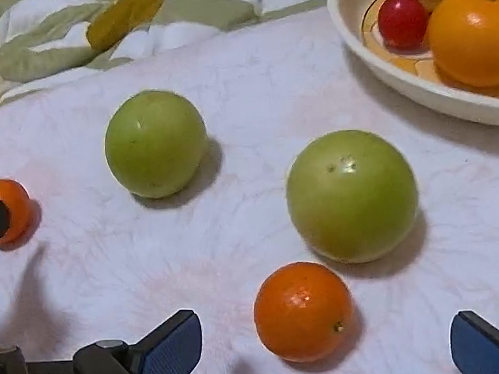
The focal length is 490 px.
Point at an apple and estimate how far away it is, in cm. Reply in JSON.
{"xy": [350, 183], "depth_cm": 17.8}
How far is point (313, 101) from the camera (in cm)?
27.2
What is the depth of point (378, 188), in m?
0.179
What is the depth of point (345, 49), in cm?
29.8
